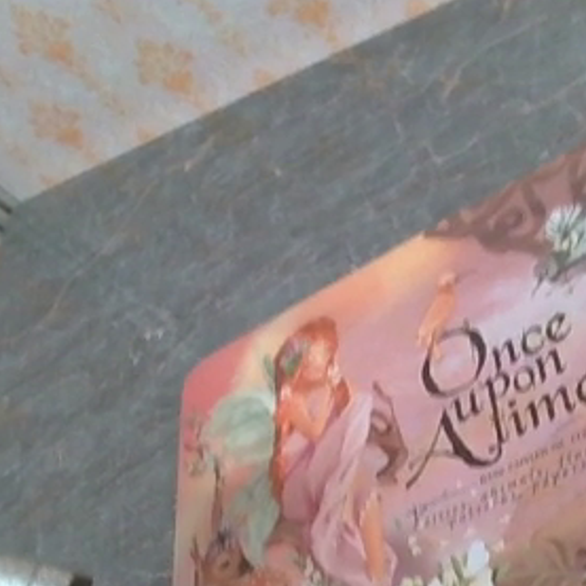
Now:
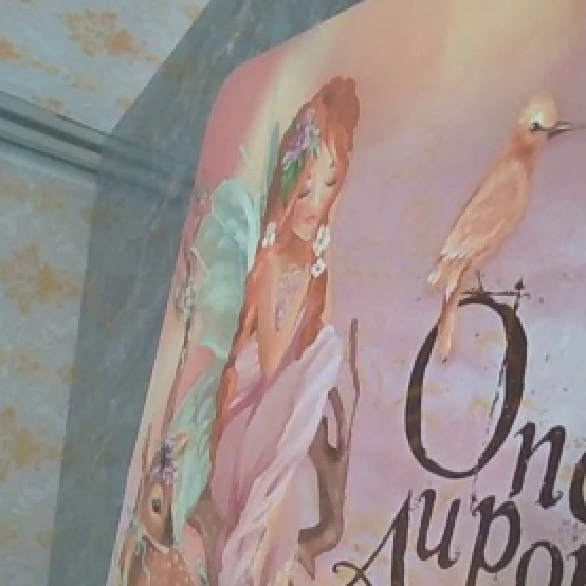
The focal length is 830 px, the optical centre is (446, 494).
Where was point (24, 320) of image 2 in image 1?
out of view
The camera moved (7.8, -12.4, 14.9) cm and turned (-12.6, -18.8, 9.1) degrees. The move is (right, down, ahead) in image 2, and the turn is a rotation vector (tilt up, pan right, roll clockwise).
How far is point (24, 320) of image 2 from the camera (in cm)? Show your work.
Same point in image 1: out of view, so can't triangulate
Depth by eye ≈ 68.3 cm
